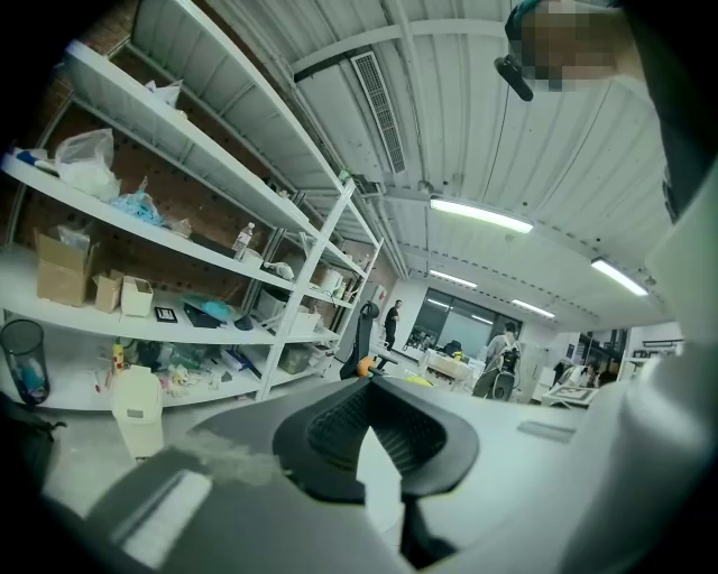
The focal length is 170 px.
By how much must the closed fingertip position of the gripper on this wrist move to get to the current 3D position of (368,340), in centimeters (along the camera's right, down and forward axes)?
(3.3, 46.2, 161.2)

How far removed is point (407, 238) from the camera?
366.1 cm

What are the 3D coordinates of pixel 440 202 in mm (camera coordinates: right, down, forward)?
(844, -992, 1675)

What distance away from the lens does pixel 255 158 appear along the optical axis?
39.41 inches

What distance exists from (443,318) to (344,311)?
13.171 ft

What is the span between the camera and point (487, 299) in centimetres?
484.0

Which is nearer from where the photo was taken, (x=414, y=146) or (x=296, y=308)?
(x=296, y=308)

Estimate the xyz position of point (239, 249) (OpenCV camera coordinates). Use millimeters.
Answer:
(-671, -224, 777)

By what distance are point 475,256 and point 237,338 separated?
391.8 cm

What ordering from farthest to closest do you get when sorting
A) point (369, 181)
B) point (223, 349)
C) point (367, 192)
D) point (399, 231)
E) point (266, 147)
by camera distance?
1. point (399, 231)
2. point (367, 192)
3. point (369, 181)
4. point (223, 349)
5. point (266, 147)

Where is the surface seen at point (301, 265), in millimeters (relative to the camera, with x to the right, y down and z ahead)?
(-643, -262, 1648)

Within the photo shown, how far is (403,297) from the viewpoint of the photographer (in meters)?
5.600

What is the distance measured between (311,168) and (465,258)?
138.30 inches

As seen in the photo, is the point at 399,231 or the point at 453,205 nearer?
the point at 453,205

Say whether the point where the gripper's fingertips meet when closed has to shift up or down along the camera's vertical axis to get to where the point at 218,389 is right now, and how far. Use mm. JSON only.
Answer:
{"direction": "down", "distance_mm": 558}

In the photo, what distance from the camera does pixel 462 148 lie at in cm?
125.7

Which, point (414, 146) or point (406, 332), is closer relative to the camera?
point (414, 146)

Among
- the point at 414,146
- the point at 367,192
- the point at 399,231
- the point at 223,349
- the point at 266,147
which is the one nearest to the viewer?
the point at 266,147

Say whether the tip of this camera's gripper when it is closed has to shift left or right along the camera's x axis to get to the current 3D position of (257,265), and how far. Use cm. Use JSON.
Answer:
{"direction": "left", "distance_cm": 59.7}

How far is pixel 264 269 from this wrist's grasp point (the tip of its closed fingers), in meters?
1.105

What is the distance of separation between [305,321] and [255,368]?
0.620 meters

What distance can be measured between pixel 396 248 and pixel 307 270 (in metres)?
2.693

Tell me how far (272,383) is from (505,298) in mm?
6089

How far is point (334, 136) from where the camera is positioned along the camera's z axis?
134.6 centimetres

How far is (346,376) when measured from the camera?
4.551 feet

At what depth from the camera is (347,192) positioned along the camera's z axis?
1234 millimetres

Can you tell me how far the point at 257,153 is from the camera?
96.9cm
